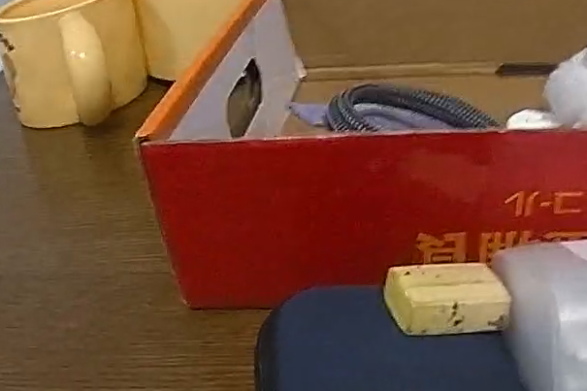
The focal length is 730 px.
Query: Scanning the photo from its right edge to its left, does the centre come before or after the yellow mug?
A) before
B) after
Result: A
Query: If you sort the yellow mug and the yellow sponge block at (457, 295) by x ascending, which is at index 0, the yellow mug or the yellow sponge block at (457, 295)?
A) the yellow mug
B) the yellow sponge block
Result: A
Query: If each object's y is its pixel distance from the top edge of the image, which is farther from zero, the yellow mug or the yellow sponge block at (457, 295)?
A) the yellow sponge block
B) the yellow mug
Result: A
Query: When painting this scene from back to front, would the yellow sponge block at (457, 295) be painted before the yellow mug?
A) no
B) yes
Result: A
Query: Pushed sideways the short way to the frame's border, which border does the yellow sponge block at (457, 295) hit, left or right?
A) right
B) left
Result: A
